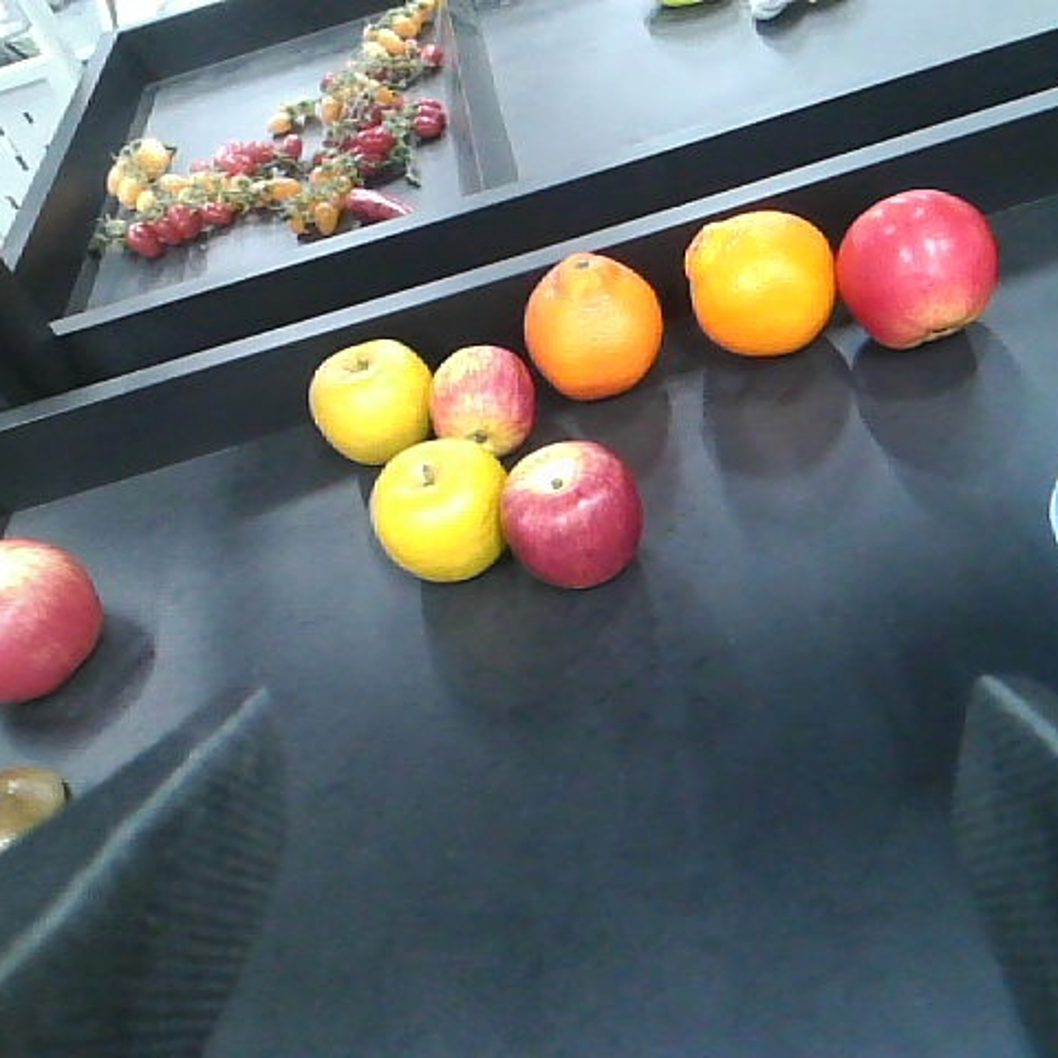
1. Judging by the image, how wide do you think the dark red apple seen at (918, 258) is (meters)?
About 0.092 m across.
